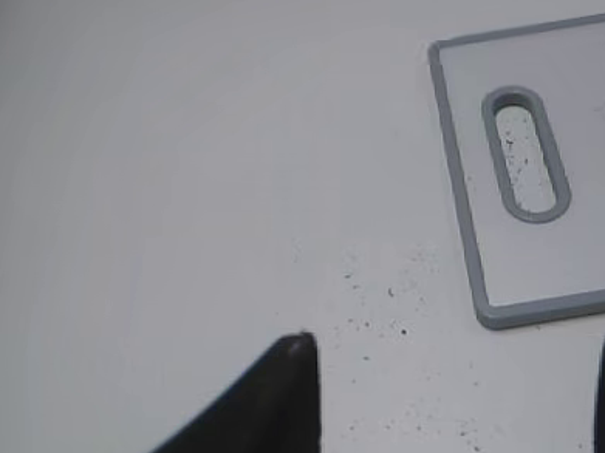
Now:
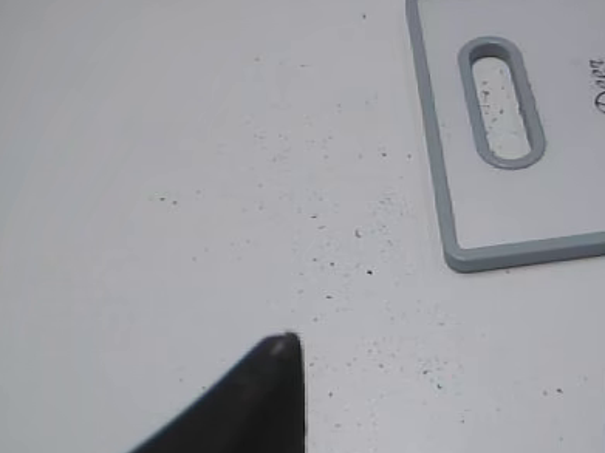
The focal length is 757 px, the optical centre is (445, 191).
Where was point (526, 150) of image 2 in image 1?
[552, 202]
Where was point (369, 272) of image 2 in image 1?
[403, 332]
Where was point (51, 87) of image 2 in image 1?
[91, 153]
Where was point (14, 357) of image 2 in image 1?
[69, 428]
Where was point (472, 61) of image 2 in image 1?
[495, 110]
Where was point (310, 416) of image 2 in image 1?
out of view
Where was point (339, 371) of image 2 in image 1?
[379, 434]
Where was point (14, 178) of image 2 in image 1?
[60, 247]
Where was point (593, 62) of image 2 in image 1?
out of view
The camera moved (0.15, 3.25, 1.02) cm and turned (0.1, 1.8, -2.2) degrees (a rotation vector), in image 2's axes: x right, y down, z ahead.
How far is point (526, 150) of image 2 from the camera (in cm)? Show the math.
Match in image 1: (552, 202)
Lens distortion: small
Corrected for the turn = (552, 202) rotated by (-0.1, -1.8, 2.2) degrees = (527, 207)
Shift in y = 207 − 150 = 57 px
Pixels from centre = 207 − 191 = 16 px
Depth = (focal length × move down − pixels from centre × move ahead) / shift = (757 × 3.25 − 16 × 1.02) / 57 = (2460.25 − 16.32) / 57 = 2443.93 / 57 = 42.9 cm
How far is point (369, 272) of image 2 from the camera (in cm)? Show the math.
Match in image 1: (403, 332)
Lens distortion: small
Corrected for the turn = (403, 332) rotated by (-0.1, -1.8, 2.2) degrees = (374, 332)
Shift in y = 332 − 272 = 60 px
Pixels from centre = 332 − 191 = 141 px
Depth = (focal length × move down − pixels from centre × move ahead) / shift = (757 × 3.25 − 141 × 1.02) / 60 = (2460.25 − 143.82) / 60 = 2316.43 / 60 = 38.6 cm
